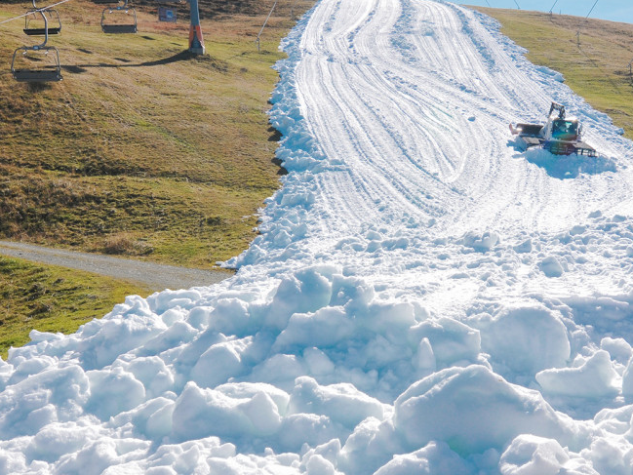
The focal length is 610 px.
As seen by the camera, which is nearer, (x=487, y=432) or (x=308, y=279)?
(x=487, y=432)

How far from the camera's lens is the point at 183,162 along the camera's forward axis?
24623 millimetres

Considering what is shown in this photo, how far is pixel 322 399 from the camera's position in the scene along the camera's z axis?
8.42 metres

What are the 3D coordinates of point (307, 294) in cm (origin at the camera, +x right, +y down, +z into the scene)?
(-12, 98, 1047)

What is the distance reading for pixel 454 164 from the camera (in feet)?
76.5

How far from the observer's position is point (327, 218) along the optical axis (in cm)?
1886

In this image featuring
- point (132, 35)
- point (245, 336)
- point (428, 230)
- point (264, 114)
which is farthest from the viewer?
point (132, 35)

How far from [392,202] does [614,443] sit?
13618 millimetres

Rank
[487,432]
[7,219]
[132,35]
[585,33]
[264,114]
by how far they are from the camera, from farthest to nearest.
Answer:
[585,33] → [132,35] → [264,114] → [7,219] → [487,432]

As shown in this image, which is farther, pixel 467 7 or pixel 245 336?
pixel 467 7

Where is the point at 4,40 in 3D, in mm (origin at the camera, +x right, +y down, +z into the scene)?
(-15217, -9682, 32465)

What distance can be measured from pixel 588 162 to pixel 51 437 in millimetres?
20823

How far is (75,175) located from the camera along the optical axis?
75.6 ft

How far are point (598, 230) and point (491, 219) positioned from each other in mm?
3258

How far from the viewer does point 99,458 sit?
25.5 ft

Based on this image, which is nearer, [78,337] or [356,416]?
[356,416]

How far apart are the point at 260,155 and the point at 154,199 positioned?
542 cm

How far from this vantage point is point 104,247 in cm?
1917

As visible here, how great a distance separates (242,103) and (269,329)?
22.3 metres

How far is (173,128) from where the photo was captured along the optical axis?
2717 centimetres

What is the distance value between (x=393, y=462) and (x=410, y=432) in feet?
1.81

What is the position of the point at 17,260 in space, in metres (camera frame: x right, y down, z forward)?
(-8.28, 0.68, 18.09)

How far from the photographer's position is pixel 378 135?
2654cm
